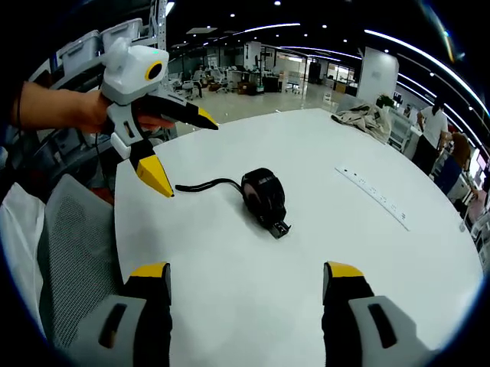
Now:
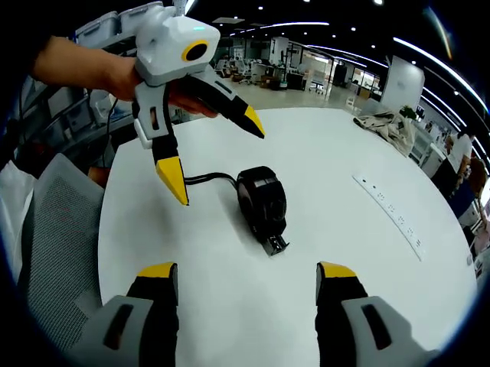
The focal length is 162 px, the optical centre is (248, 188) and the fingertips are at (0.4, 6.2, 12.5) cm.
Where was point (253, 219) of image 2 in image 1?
[258, 211]
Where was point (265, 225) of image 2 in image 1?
[270, 213]
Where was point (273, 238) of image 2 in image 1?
[277, 224]
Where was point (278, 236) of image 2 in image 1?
[280, 222]
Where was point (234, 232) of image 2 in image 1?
[244, 225]
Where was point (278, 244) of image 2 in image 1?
[282, 228]
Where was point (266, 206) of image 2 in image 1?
[269, 198]
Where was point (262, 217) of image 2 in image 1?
[268, 207]
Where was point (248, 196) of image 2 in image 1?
[254, 193]
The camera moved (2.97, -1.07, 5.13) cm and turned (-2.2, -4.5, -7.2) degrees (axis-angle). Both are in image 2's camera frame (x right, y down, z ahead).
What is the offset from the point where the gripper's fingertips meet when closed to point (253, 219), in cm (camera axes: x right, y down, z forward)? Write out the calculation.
In image 1: (258, 211)
Lens distortion: too large to triangulate
Depth by eye ≈ 21.2 cm
Right of the camera = (x − centre x) × depth / focal length = (253 − 248) × 21.2 / 162 = 0.7 cm
Down from the camera = (y − centre y) × depth / focal length = (219 − 188) × 21.2 / 162 = 4.1 cm
From the fingertips = (right, down, depth) − fingertips = (0.7, 4.1, 21.2) − (0.4, 6.2, 12.5) = (0.3, -2.1, 8.7) cm
Between the fingers? no
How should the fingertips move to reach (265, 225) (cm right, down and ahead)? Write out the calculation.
In image 1: (270, 213)
Lens distortion: small
With the camera's turn undone = (270, 213) rotated by (2.2, 4.5, 7.2) degrees = (280, 210)
Parallax in x = 280 − 265 = 15 px
Pixels from centre = 280 − 248 = 32 px
Depth = (focal length × move right − pixels from centre × move ahead) / parallax = (162 × 2.97 − 32 × 5.13) / 15 = (481.14 − 164.16) / 15 = 316.98 / 15 = 21.1 cm
Right of the camera = (x − centre x) × depth / focal length = (265 − 248) × 21.1 / 162 = 2.2 cm
Down from the camera = (y − centre y) × depth / focal length = (225 − 188) × 21.1 / 162 = 4.8 cm
From the fingertips = (right, down, depth) − fingertips = (2.2, 4.8, 21.1) − (0.4, 6.2, 12.5) = (1.8, -1.4, 8.6) cm
Between the fingers? no
